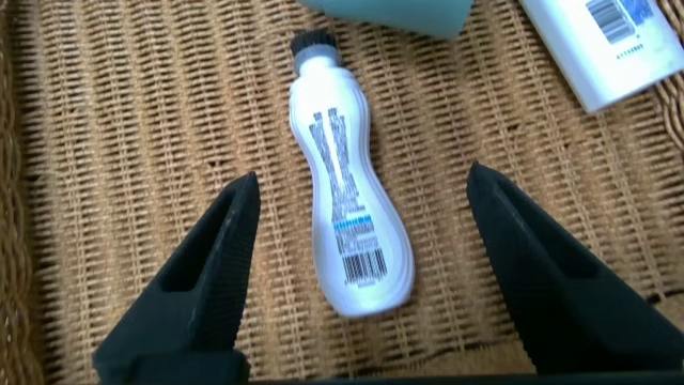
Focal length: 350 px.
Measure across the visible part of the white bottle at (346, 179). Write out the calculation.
Real size ~ 15.0 cm
Edges: (314, 31), (375, 312)
Size in pixels = sqrt((375 - 314)**2 + (312 - 31)**2) = 288 px
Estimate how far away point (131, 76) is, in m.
0.211
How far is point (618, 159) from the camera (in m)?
0.200
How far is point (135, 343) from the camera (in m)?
0.064
